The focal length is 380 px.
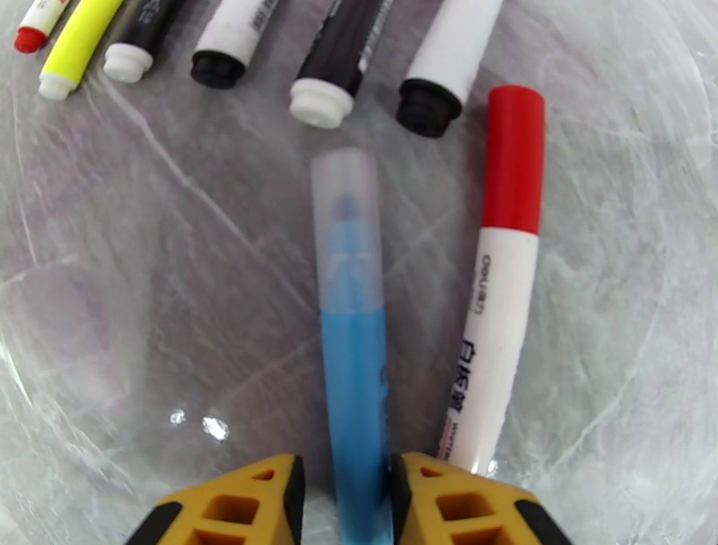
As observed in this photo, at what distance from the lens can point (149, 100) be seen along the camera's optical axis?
0.086 meters

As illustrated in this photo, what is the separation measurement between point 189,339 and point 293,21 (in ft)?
0.307

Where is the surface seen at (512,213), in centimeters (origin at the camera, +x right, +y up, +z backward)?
(3.7, 1.6, -8.1)

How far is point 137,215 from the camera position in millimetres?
89

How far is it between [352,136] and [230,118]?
0.033 meters

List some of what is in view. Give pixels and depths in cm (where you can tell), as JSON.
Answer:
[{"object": "yellow highlighter", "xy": [75, 45]}, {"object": "red cap", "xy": [513, 158], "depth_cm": 8.0}, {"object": "blue pen", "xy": [355, 359], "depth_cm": 8.4}, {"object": "red-ended white pen", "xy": [31, 26]}]

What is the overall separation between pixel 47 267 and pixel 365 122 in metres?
0.106

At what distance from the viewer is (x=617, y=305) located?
0.101 meters

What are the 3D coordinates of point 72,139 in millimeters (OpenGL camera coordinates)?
(-87, 45, -85)

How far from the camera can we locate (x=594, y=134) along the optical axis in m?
0.095

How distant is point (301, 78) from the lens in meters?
0.077

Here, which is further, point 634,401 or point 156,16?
point 634,401

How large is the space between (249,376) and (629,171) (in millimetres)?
139

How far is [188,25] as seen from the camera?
8.4cm

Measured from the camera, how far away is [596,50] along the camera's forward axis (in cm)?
9.3

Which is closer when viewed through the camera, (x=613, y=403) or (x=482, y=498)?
(x=482, y=498)

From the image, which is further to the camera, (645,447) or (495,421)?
(645,447)

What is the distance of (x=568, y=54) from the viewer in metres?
0.092
